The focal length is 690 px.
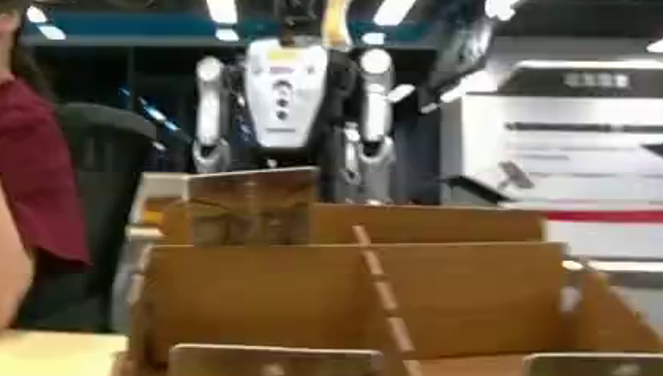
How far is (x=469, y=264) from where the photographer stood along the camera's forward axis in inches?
12.78

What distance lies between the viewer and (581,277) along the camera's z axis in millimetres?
330

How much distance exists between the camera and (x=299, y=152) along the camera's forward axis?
2235mm

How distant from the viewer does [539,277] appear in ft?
1.09

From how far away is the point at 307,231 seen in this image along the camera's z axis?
11.74 inches
